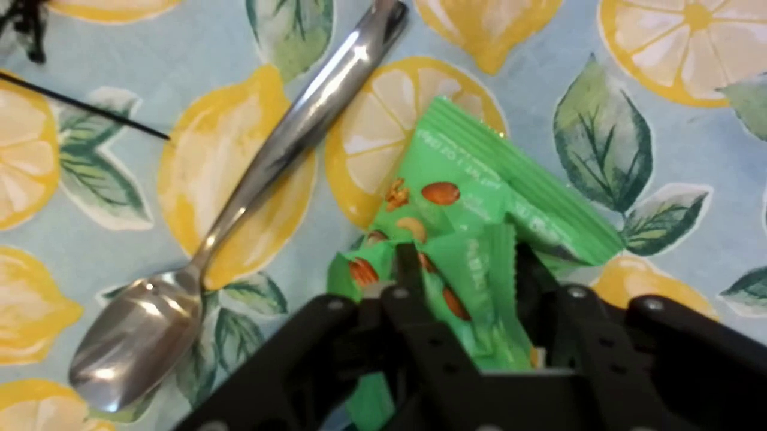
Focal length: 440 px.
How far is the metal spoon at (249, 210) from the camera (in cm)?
17.1
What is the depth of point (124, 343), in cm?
17.1
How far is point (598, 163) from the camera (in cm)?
17.9
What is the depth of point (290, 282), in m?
0.189
